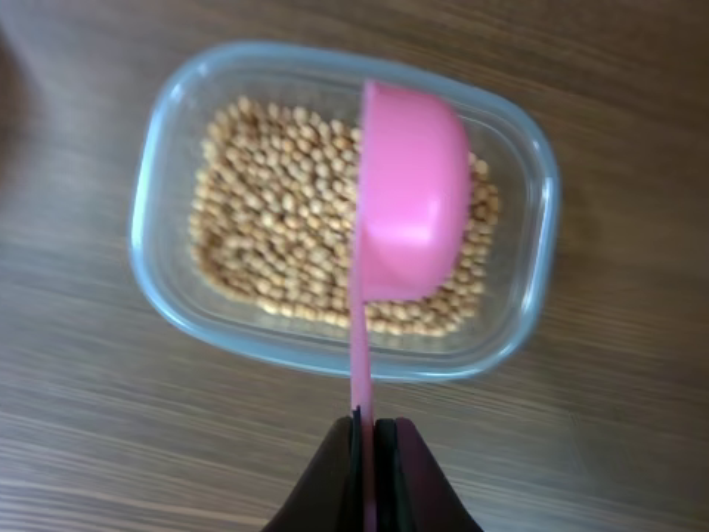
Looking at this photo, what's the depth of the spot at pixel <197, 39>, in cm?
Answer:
25 centimeters.
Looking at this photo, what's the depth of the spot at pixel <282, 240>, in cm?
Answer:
22 centimeters.
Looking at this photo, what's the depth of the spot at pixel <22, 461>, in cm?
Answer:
25 centimeters.
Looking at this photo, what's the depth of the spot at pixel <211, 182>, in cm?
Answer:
21 centimeters.
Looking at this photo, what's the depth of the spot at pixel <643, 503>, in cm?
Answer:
27 centimeters.
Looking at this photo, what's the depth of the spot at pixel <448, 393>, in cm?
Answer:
26 centimeters.
